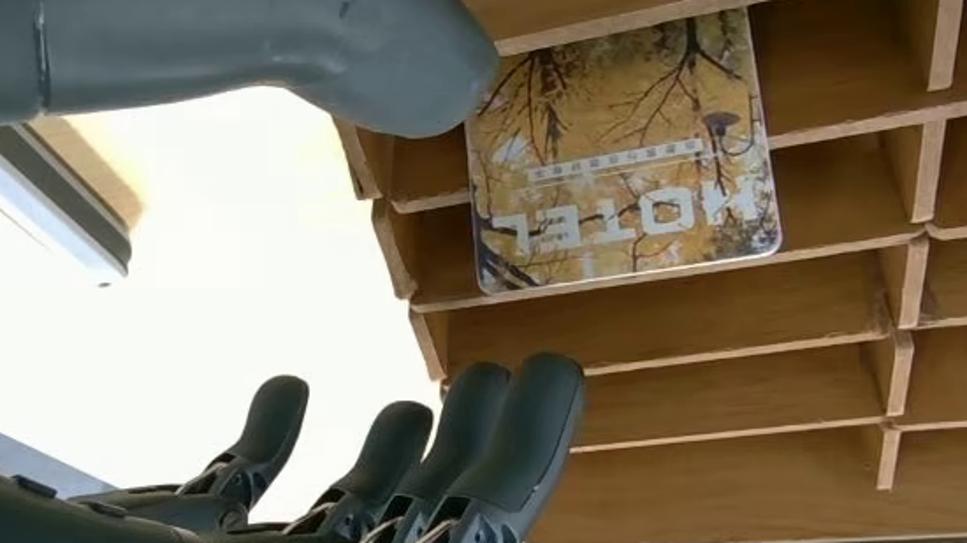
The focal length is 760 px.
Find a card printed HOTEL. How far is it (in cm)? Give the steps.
Location: (621, 148)
Edge pixels: (469, 177), (763, 130)
Size in pixels = sqrt((763 - 469)^2 + (177 - 130)^2) = 298 px
Actual size ≈ 5.3 cm
Depth = focal length * actual size / size in pixels = 760 * 5.3 / 298 = 13.5 cm
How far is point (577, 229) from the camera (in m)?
0.14
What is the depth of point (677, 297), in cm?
17.7
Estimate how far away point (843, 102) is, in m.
0.13
